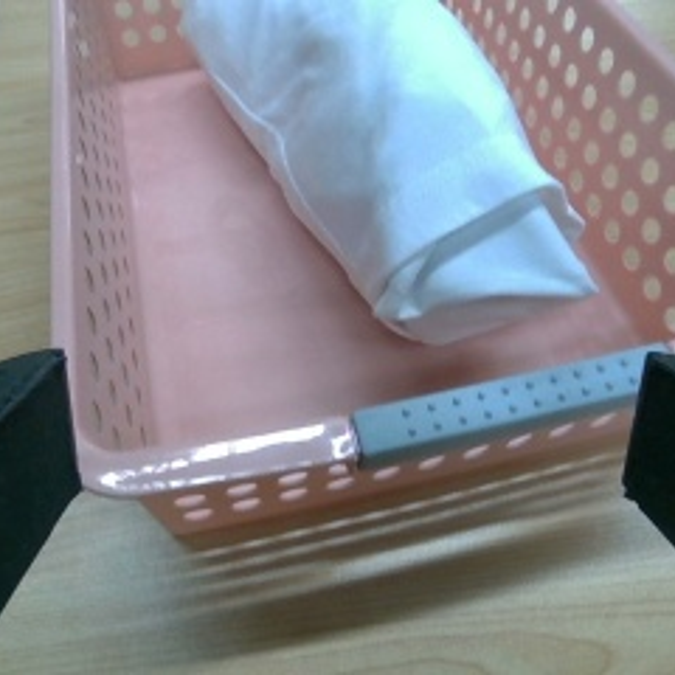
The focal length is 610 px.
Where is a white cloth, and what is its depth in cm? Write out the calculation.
Pixel: (361, 91)
Edge pixels: (292, 209), (495, 77)
Span in pixels = sqrt((495 - 292)^2 + (209 - 77)^2) = 242 px
Real span ≈ 8.9 cm
Depth = focal length * real span / span in pixels = 610 * 8.9 / 242 = 22.4 cm
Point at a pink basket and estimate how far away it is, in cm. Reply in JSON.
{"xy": [262, 412], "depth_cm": 23.1}
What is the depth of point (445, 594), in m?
0.194
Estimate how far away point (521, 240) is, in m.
0.188
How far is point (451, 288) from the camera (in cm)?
19.1
